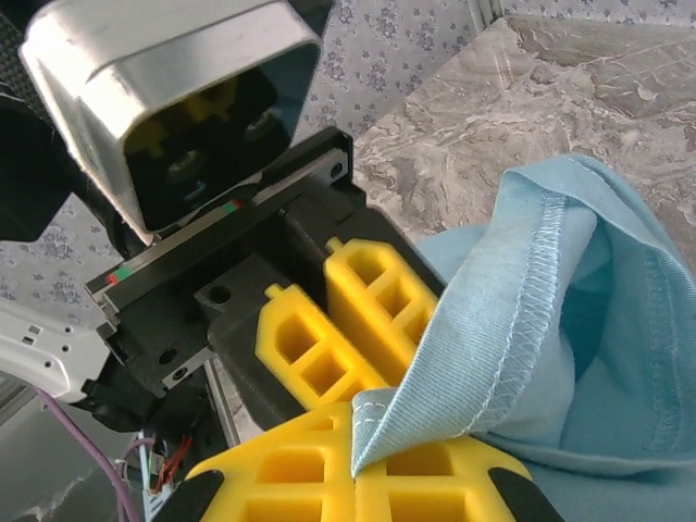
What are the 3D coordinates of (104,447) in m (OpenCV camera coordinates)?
(-0.329, 0.251, 0.566)

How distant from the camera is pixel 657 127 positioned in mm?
440

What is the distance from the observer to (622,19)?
0.575m

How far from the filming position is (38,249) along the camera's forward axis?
63.3 cm

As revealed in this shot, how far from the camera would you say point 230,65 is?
0.072 meters

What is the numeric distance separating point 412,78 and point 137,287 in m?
0.776

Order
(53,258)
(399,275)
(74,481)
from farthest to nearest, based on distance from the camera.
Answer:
(53,258) → (74,481) → (399,275)

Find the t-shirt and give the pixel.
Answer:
(609, 317)

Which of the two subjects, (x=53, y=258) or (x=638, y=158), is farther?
(x=53, y=258)

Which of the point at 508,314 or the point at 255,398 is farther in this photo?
the point at 255,398

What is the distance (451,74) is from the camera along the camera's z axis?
2.271ft

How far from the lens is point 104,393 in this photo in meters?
0.400

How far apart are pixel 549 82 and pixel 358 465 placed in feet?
2.062

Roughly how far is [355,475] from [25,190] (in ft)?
0.595

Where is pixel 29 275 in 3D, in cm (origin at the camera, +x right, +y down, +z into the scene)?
(-49.0, 2.2, 64.5)

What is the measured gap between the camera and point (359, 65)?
72.3 centimetres

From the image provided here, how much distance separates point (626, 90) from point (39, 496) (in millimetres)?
898

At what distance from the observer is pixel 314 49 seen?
85 millimetres
